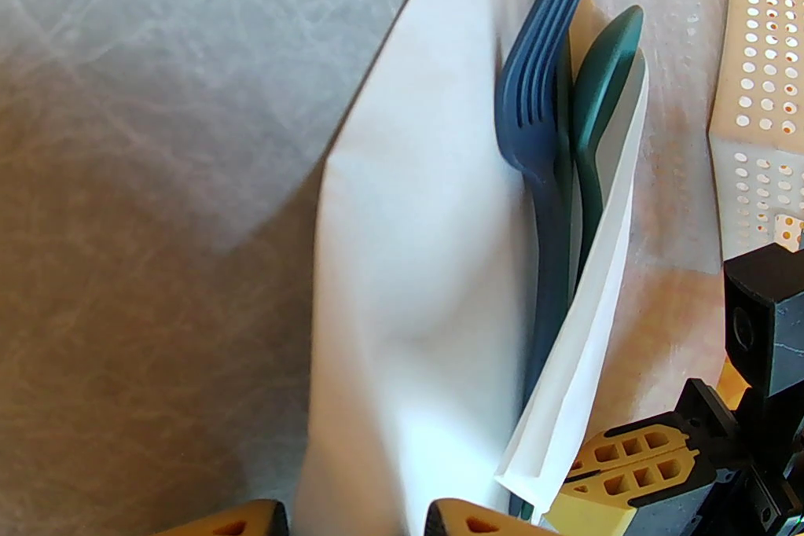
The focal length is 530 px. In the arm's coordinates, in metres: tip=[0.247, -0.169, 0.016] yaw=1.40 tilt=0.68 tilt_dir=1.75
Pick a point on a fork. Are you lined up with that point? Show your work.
Fork: pixel (525, 112)
Going straight down, the gripper lands at: (297, 480)
Gap right in the picture ≈ 0.062 m
Gap up in the picture ≈ 0.070 m
Picture right, in the arm's axes = (cos(yaw), sin(yaw)) = (cos(1.40), sin(1.40)) = (0.170, 0.985)
Picture up, in the arm's axes = (-sin(yaw), cos(yaw)) = (-0.985, 0.170)
Move = gap right * picture right + gap up * picture up = 0.062 * (0.170, 0.985) + 0.070 * (-0.985, 0.170) = (-0.058, 0.073) m
Target = tip + move = (0.247, -0.169) + (-0.058, 0.073) = (0.189, -0.096) m
Length of the move = sqrt((-0.058)^2 + 0.073^2) = 0.093 m
Lined up (within 0.02 m)? 0.093 >= 0.02, so no
